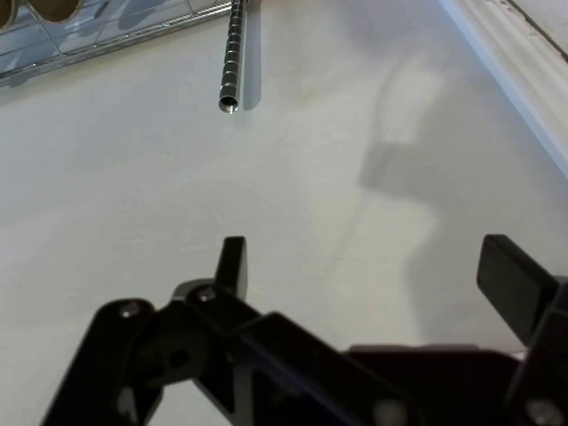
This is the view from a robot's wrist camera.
What's the camera depth reading for pixel column 477, row 21 (inches)?
18.5
Between pixel column 390, row 28 and pixel column 509, row 205, which is nearer the lens?
pixel column 509, row 205
Checking: how far is pixel column 52, row 168 from pixel column 371, row 297 (inches)?
17.3
Roughly how far is pixel column 390, row 28 from pixel column 477, row 21 in the actual scene (inches)?
3.9
Camera-to-pixel column 371, row 297 range (inches)?
12.0
please estimate depth for pixel column 279, row 105
Use inches.
19.2
